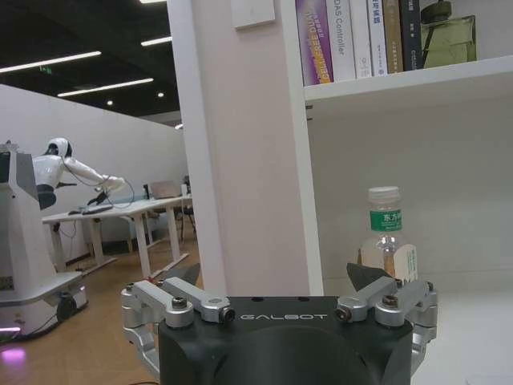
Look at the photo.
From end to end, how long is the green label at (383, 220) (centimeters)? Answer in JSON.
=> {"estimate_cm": 3.8}
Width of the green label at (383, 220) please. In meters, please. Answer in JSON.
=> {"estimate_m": 0.026}
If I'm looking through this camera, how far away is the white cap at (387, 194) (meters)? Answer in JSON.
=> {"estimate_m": 0.417}
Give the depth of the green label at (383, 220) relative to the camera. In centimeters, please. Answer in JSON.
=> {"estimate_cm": 41.9}
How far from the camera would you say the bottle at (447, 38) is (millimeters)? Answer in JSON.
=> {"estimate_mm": 467}
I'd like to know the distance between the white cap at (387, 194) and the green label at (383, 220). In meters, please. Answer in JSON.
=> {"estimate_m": 0.036}
